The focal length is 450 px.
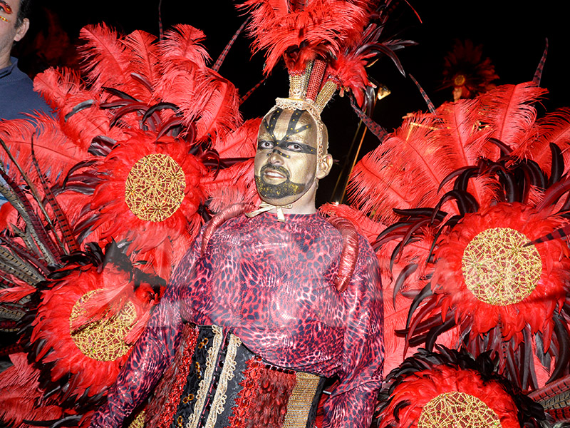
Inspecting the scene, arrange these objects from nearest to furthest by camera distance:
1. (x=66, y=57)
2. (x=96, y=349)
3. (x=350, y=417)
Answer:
(x=350, y=417) < (x=96, y=349) < (x=66, y=57)

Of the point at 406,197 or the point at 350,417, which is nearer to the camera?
the point at 350,417

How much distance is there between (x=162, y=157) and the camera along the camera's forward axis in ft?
5.55

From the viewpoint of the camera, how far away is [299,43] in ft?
4.65

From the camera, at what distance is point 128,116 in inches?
74.8

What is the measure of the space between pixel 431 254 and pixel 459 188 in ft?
0.81

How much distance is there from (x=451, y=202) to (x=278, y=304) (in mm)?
771

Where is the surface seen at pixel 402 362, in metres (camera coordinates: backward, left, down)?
(-1.61, -0.42, 0.53)

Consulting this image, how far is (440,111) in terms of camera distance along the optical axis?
1.64 m

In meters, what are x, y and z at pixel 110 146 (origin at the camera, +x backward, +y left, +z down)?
(-1.84, 0.71, -0.27)

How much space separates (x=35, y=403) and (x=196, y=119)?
1305mm

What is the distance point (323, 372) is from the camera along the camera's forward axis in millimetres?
1356

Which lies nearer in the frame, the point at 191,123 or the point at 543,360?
the point at 543,360

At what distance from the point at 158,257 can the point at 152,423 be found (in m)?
0.58

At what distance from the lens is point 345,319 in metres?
1.35

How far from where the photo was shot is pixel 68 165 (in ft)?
6.06

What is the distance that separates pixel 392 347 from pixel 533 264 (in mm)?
564

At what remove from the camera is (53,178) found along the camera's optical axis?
72.2 inches

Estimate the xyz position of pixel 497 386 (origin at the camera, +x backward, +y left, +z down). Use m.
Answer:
(-1.32, -0.63, 0.51)

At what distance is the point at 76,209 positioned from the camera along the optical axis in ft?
6.03

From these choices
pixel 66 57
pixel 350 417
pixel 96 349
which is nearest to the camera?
pixel 350 417

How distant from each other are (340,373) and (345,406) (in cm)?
11
